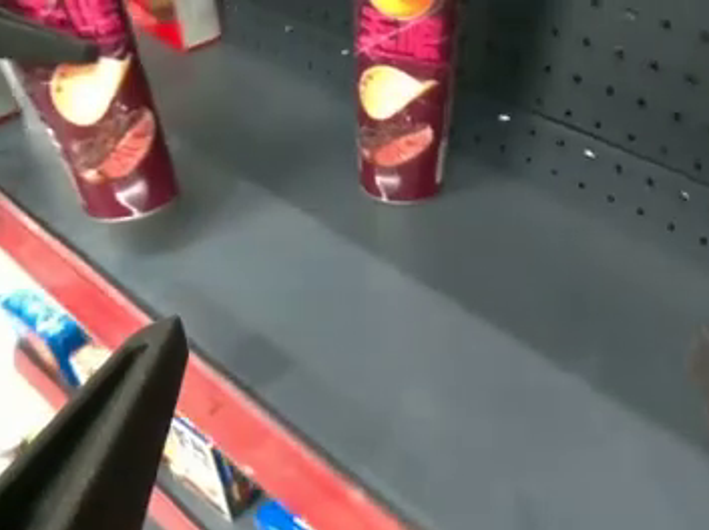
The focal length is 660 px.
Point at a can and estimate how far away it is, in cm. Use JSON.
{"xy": [404, 49], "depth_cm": 41.4}
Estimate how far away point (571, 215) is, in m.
0.47
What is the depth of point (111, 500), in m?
0.09
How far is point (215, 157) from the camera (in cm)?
51.5
